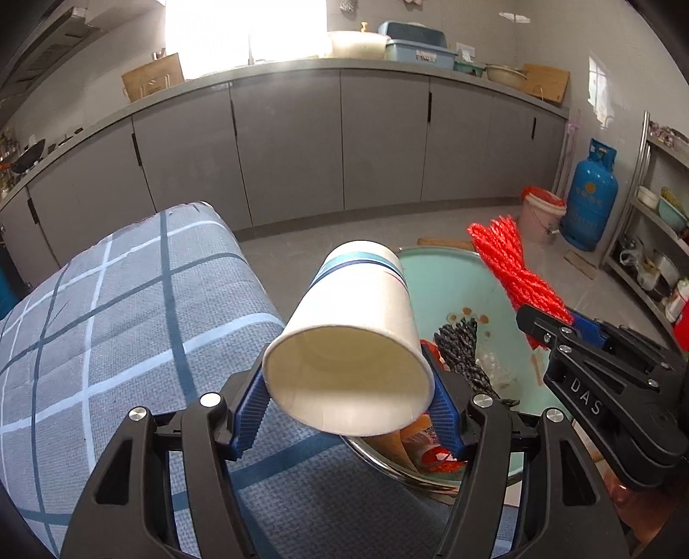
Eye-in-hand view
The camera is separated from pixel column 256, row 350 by 6.4 in.
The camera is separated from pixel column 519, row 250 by 6.6 in.
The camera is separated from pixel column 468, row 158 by 46.1 in.
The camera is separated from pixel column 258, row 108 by 31.7 in.
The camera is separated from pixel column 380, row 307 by 3.3 in.
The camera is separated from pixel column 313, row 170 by 40.9 in.
